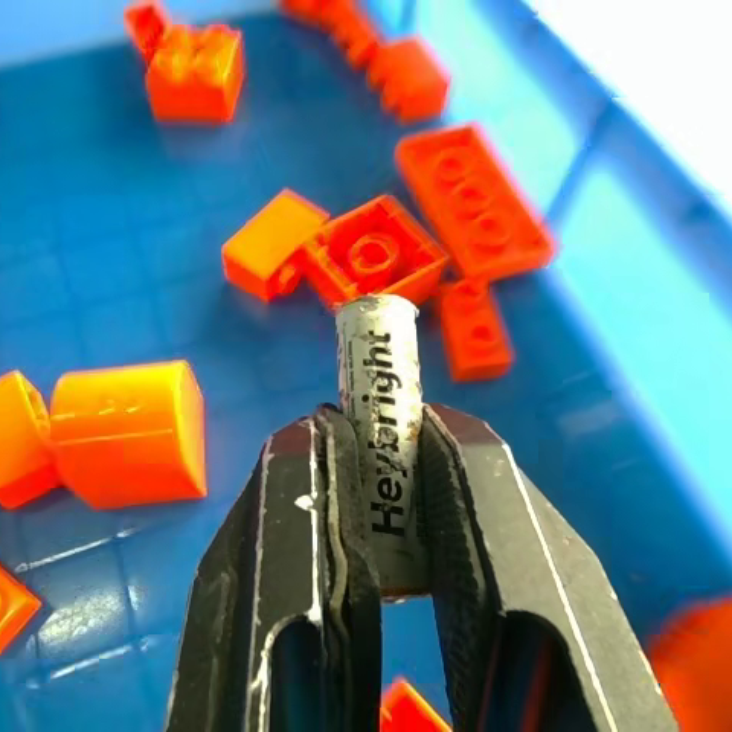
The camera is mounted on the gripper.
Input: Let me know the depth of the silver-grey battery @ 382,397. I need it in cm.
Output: 9.3 centimeters
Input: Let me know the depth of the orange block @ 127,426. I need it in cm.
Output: 13.9 centimeters
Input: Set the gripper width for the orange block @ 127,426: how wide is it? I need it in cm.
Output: 3.7 centimeters
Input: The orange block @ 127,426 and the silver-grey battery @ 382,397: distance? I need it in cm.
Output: 7.1 centimeters
